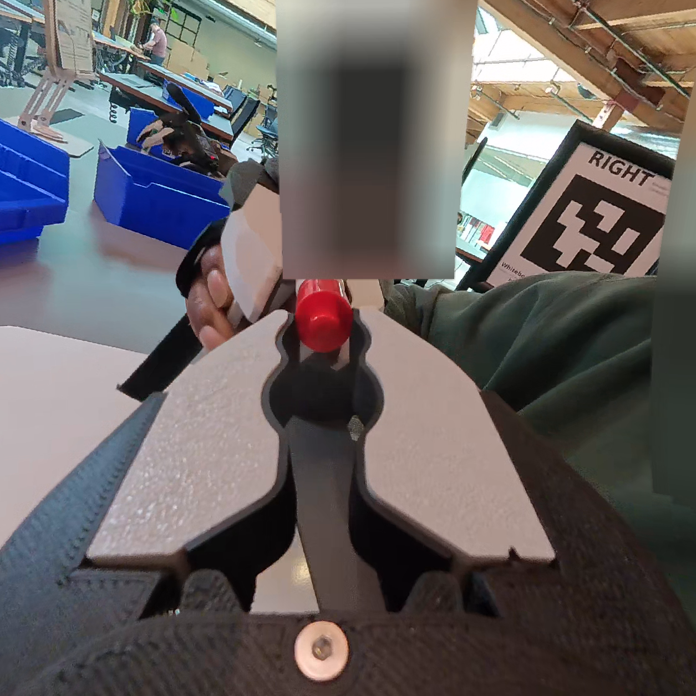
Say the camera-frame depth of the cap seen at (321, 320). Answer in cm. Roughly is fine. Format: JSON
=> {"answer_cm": 13}
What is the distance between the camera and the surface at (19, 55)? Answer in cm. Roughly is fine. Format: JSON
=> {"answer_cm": 409}
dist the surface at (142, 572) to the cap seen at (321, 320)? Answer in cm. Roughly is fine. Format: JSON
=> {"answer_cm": 8}
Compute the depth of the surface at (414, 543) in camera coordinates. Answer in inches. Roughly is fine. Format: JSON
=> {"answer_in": 3}
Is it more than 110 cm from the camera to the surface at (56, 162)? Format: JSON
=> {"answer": false}
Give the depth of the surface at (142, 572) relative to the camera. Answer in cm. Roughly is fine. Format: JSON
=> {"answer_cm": 6}
